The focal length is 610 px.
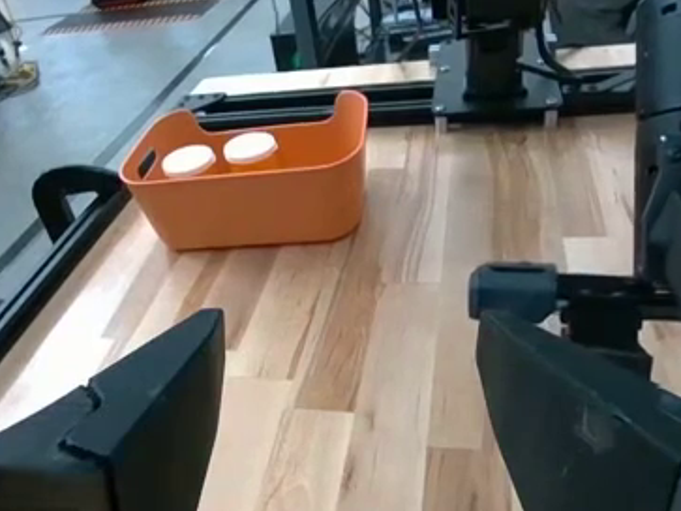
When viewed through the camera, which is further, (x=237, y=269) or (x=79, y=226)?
(x=79, y=226)

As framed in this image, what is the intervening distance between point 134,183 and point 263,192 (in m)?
0.10

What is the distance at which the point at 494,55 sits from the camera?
594 millimetres

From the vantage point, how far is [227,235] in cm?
49.8

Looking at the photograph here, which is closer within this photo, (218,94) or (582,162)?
(582,162)

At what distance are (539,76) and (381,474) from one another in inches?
18.16

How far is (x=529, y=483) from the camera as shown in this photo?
90 millimetres

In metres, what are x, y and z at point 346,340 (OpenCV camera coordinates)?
(0.003, 0.057, 0.411)

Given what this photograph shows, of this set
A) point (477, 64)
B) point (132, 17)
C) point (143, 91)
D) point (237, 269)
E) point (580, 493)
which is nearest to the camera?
point (580, 493)

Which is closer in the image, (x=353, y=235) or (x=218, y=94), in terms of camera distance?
(x=353, y=235)

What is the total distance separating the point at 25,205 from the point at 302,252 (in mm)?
2289

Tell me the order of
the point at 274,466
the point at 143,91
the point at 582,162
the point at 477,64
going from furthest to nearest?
the point at 143,91 > the point at 477,64 > the point at 582,162 > the point at 274,466

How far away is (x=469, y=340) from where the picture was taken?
0.40 meters

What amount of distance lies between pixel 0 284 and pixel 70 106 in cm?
155.3

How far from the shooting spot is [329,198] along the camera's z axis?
0.47 meters

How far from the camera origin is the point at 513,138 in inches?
23.34

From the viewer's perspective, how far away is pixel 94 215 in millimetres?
561

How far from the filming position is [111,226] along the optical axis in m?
0.57

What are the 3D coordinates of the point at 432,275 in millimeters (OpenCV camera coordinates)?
(67, 14, 451)

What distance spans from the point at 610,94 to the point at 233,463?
489 mm

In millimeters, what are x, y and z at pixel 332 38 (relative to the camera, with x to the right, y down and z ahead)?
(-25, -682, 1891)

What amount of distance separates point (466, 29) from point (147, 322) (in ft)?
1.30

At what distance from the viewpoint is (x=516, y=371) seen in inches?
3.65
